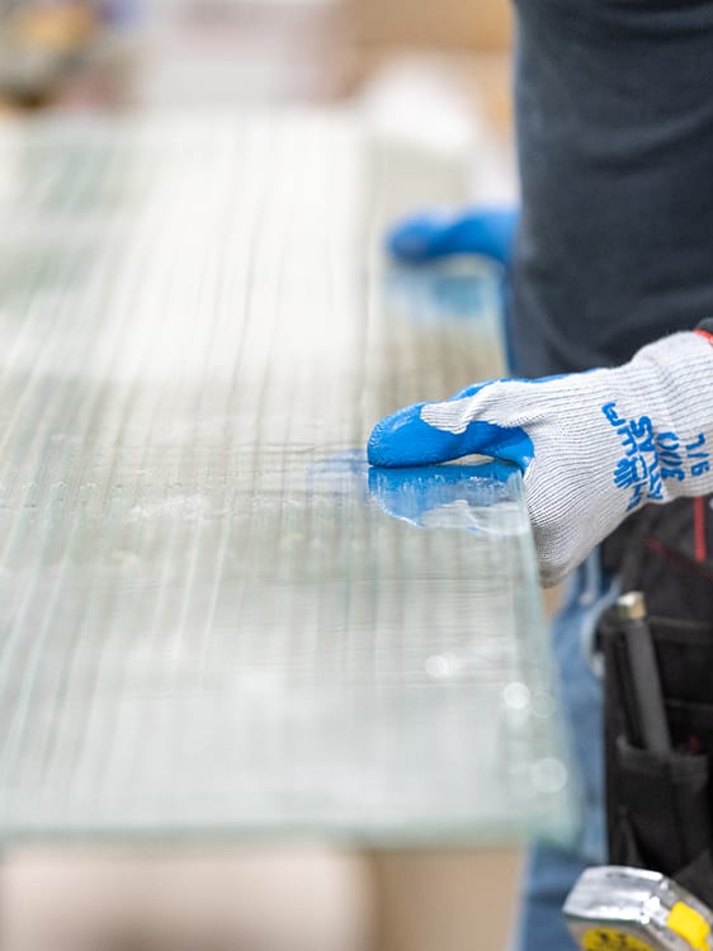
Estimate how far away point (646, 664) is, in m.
2.771
